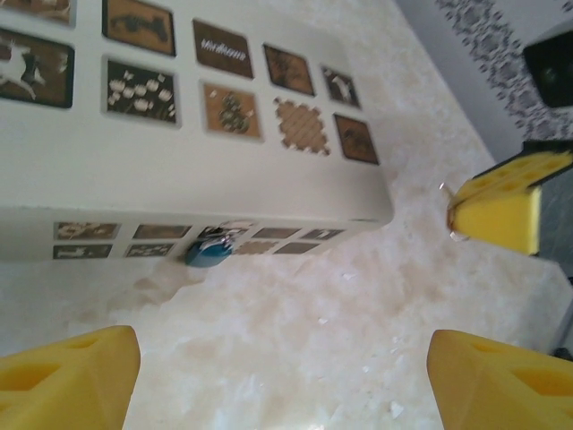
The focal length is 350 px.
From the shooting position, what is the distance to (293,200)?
20.7 centimetres

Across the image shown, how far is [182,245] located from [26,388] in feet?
0.50

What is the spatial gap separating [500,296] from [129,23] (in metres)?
0.49

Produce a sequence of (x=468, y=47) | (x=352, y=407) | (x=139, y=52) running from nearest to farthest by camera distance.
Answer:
(x=139, y=52)
(x=352, y=407)
(x=468, y=47)

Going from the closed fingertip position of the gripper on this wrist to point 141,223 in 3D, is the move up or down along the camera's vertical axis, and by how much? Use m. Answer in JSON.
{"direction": "up", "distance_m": 0.032}

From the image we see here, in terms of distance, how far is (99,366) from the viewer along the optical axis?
76mm

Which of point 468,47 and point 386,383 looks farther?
point 468,47

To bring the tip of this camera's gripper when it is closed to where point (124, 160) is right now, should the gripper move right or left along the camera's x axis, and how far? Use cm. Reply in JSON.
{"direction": "left", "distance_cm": 7.3}

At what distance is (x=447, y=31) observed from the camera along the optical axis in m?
0.66

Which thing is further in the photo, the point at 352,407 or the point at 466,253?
the point at 466,253

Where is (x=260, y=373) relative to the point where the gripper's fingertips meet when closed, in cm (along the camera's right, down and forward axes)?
(-1.5, 7.3, 15.0)

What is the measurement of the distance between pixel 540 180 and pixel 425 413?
234mm

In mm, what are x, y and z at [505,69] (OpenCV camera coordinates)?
(393, -259, 608)

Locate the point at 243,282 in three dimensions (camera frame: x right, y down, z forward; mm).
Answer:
(-27, 48, 264)

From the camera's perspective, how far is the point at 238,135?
20.4cm

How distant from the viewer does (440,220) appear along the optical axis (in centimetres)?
43.8

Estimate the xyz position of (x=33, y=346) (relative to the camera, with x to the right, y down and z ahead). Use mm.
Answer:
(-131, 68, 185)

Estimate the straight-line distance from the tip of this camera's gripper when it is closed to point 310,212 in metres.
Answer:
0.12

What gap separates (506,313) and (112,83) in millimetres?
486

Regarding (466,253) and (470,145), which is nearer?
(466,253)

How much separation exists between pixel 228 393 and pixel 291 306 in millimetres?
79

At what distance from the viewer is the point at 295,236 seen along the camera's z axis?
242 millimetres

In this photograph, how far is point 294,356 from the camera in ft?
0.86

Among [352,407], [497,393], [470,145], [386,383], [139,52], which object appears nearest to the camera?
[497,393]

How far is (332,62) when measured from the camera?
287 mm

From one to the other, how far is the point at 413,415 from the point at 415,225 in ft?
0.65

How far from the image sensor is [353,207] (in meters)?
0.23
